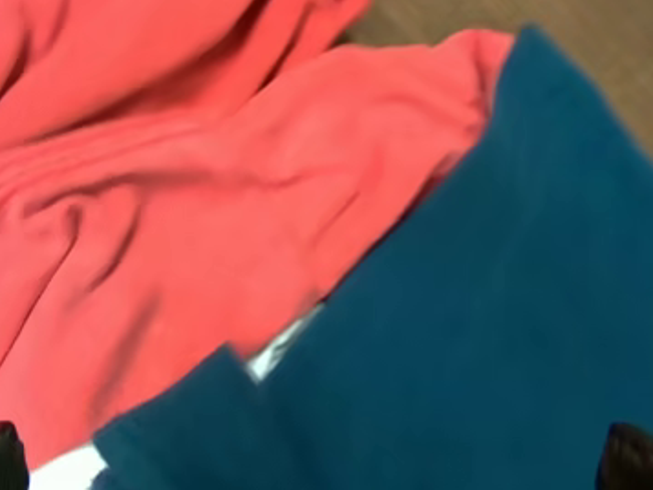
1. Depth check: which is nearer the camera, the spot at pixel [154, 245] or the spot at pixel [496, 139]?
I'd say the spot at pixel [154, 245].
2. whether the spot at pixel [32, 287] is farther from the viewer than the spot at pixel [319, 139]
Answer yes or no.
No
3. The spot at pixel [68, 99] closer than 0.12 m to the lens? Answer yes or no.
No
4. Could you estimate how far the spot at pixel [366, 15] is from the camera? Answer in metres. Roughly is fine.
Close to 0.23 m.
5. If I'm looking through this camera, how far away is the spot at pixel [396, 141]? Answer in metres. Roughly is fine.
0.20 m.
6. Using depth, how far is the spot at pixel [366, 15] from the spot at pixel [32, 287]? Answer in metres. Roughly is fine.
Around 0.16 m.
